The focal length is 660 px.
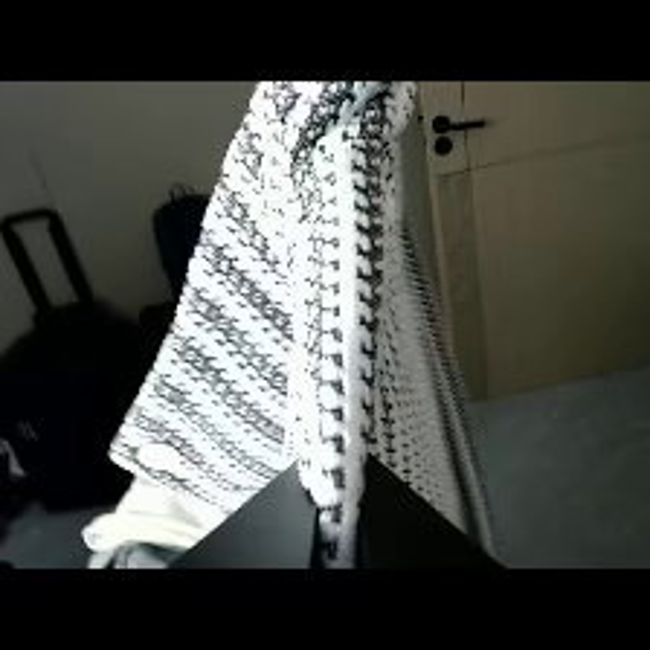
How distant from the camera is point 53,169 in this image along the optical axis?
158.3 centimetres

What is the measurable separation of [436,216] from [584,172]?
15.19 inches

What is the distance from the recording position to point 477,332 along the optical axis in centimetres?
186.5

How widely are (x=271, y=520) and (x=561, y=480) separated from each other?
1735 millimetres

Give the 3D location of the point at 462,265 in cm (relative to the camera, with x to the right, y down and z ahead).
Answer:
(47.6, -25.4, 176.0)

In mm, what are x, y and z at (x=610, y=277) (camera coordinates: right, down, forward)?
(909, -234, 1850)

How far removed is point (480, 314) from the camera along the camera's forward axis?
1840mm

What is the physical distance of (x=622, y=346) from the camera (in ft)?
6.469

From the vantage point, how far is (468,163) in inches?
64.37

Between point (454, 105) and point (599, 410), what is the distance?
956 millimetres

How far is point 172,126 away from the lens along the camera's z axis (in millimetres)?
1560

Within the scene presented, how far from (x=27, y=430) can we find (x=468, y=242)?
1252 mm

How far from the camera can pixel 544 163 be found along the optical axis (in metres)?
1.656

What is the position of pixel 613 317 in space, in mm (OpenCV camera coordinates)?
(951, -126, 1918)

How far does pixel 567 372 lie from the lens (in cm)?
198.7

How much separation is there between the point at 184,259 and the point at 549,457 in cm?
108.5

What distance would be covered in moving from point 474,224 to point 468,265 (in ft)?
0.361

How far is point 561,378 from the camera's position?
6.545 feet
